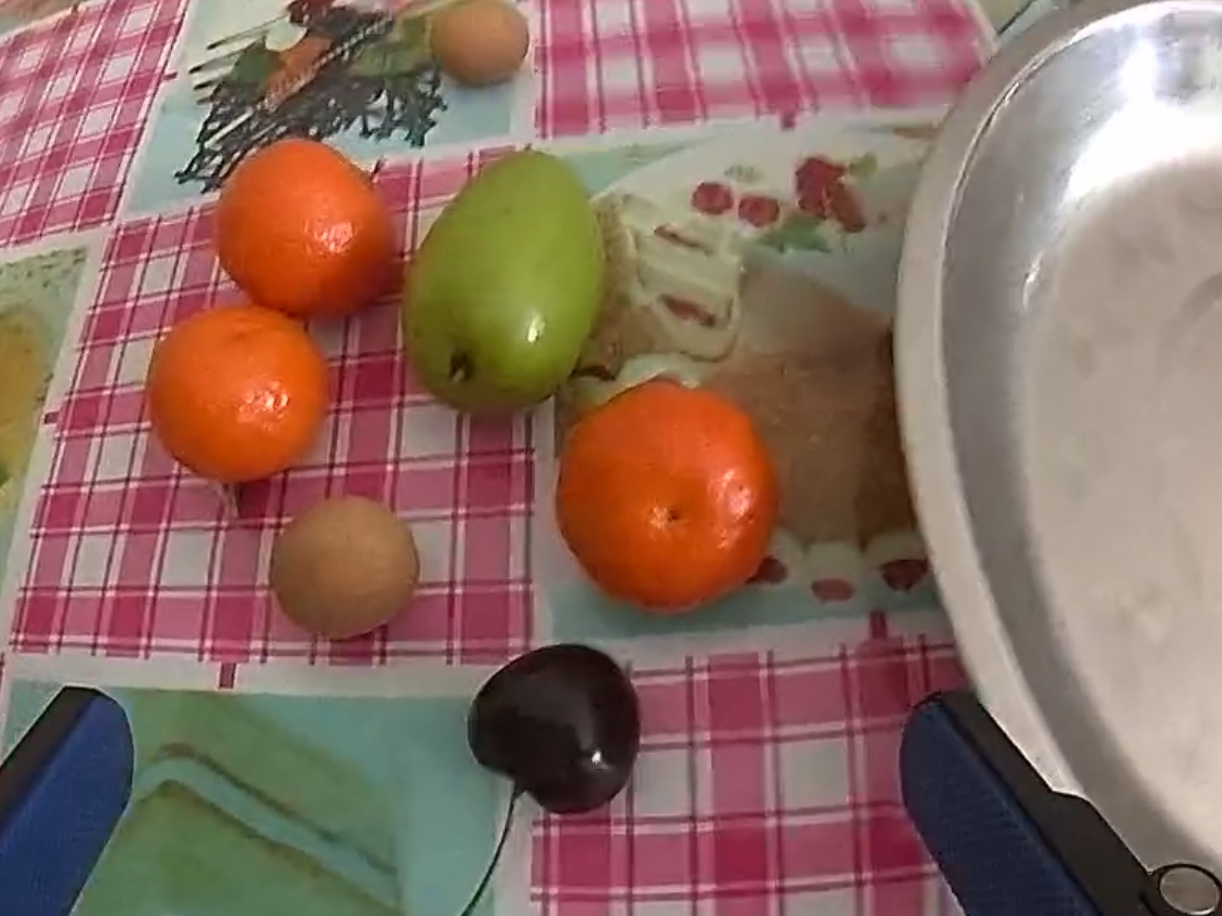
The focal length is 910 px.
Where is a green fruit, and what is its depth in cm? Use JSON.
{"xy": [510, 269], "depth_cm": 16.0}
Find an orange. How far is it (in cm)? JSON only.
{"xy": [665, 490], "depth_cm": 13.8}
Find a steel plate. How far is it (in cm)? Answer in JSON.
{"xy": [1120, 168], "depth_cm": 17.0}
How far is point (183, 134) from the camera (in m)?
0.25
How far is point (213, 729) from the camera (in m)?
0.17
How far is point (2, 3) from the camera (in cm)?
33.4
